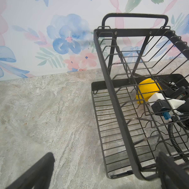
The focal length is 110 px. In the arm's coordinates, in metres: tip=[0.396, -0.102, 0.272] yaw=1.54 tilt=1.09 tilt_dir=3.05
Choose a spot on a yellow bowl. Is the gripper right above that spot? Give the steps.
Yellow bowl: at (147, 90)
Where the gripper would land: (95, 172)
Error right in the picture ~ 0.159 m
Error up in the picture ~ 0.201 m
Picture right, in the arm's axes = (cos(yaw), sin(yaw)) = (cos(1.54), sin(1.54)) = (0.031, 1.000)
Picture up, in the arm's axes = (-sin(yaw), cos(yaw)) = (-1.000, 0.031)
Move = error right * picture right + error up * picture up = 0.159 * (0.031, 1.000) + 0.201 * (-1.000, 0.031) = (-0.196, 0.165) m
Goal = tip + move = (0.396, -0.102) + (-0.196, 0.165) = (0.200, 0.063) m
Distance to move = sqrt((-0.196)**2 + 0.165**2) = 0.256 m
Lined up (within 0.02 m)? 0.256 >= 0.02, so no
